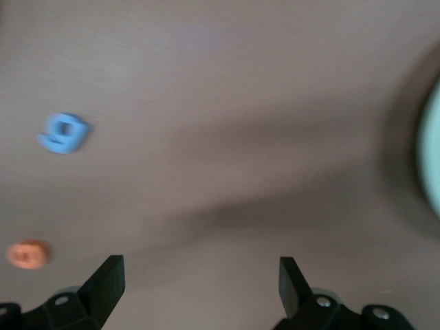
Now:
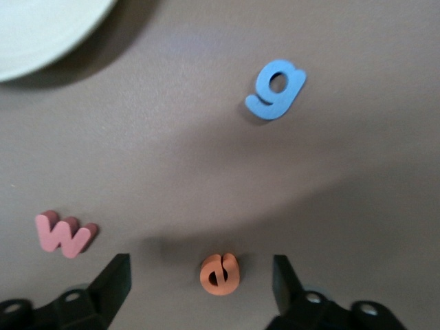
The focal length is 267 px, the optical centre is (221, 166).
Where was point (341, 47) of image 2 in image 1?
[115, 109]
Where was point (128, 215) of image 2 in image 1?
out of view
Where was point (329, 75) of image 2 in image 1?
[107, 127]
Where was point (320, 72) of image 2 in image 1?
[100, 124]
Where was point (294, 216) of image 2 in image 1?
[84, 219]
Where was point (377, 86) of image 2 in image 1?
[140, 140]
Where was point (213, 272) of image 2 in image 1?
[24, 252]
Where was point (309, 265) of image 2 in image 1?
[96, 254]
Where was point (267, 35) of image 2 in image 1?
[63, 93]
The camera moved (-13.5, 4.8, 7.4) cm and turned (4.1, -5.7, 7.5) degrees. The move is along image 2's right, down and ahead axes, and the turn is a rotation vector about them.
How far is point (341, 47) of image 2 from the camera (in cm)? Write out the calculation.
Same point in image 1: (115, 109)
Lens distortion: small
Without the rotation = (115, 109) rotated by (-4.1, 5.7, -7.5) degrees = (141, 142)
Shift in x = 141 − 341 = -200 px
Pixels from centre = 141 − 221 = -80 px
Depth = (focal length × move right − pixels from centre × move ahead) ÷ shift = (267 × (-13.5) − (-80) × 7.4) ÷ (-200) = (-3604.5 − (-592)) ÷ (-200) = -3012.5 ÷ (-200) = 15.1 cm
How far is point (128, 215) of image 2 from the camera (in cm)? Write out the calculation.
Same point in image 1: out of view, so can't triangulate
Estimated depth ≈ 17.1 cm
